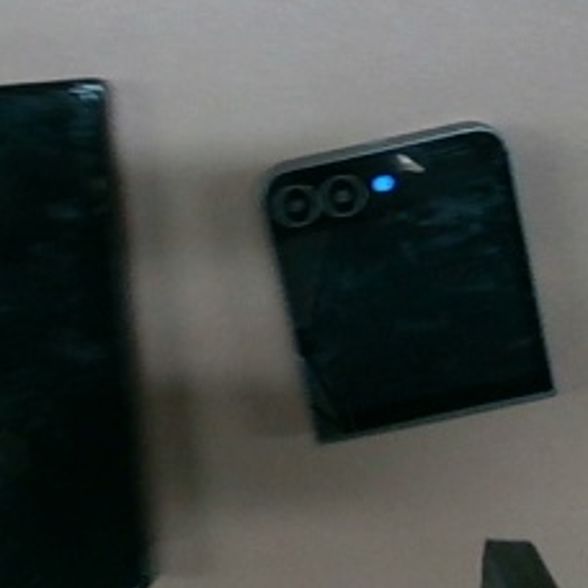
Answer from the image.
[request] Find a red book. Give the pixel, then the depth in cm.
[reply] Can't see any red book.
